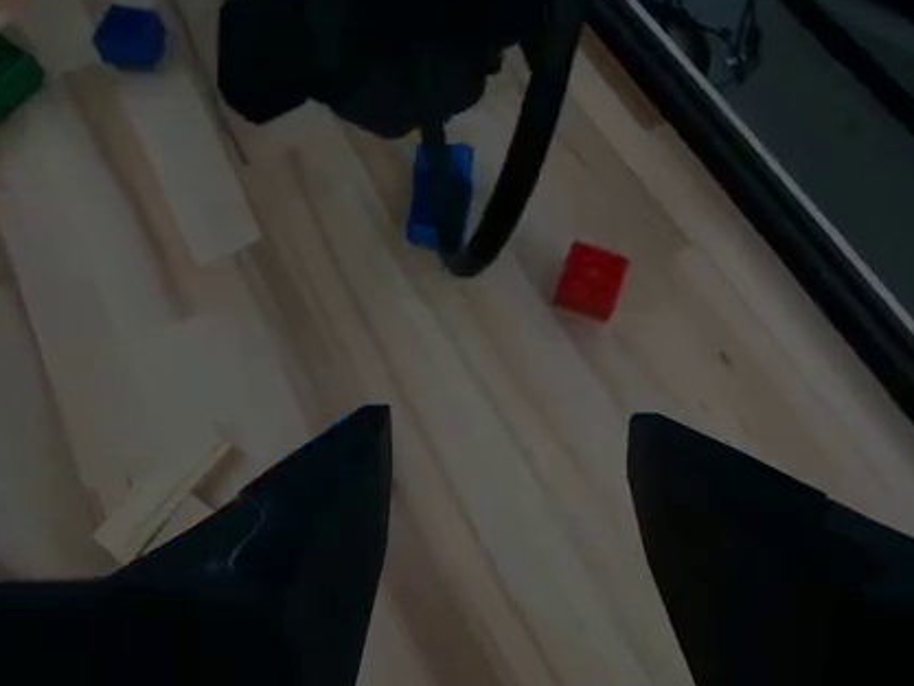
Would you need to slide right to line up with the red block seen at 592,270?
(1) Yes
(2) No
1
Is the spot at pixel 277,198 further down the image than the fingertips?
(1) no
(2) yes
1
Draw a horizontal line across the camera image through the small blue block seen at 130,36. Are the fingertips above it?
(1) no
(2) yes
1
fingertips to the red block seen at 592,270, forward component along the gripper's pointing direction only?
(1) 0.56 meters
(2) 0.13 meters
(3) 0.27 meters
3
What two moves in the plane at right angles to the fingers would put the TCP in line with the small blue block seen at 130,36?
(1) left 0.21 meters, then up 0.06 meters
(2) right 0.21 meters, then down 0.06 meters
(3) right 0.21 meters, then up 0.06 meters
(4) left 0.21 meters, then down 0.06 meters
1
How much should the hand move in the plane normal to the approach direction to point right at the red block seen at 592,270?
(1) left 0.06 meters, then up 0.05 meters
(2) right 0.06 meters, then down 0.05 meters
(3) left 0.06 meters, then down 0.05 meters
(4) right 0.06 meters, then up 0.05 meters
2
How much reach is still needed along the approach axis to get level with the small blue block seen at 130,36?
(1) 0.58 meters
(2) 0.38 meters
2
